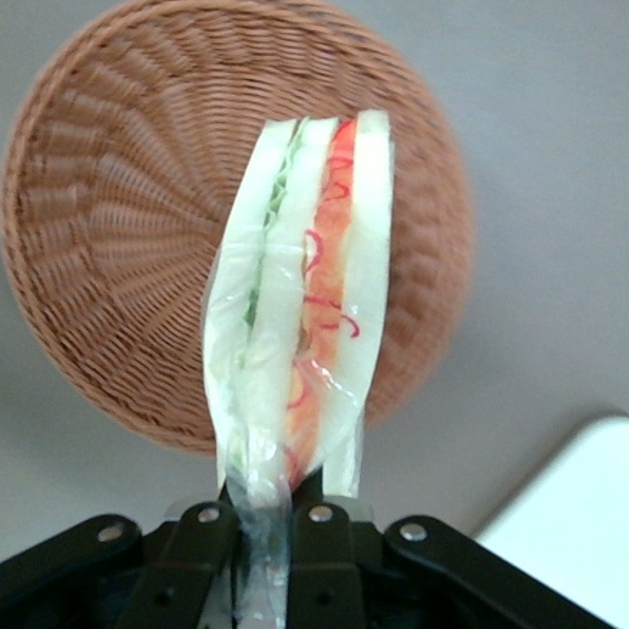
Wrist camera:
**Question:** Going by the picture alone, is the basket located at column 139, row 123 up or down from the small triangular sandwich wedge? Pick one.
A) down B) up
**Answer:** B

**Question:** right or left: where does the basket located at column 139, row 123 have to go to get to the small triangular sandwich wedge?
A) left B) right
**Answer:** B

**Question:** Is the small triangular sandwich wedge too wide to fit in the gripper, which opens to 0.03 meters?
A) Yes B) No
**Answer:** A

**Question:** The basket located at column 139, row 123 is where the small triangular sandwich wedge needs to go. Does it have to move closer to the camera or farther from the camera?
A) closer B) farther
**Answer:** B

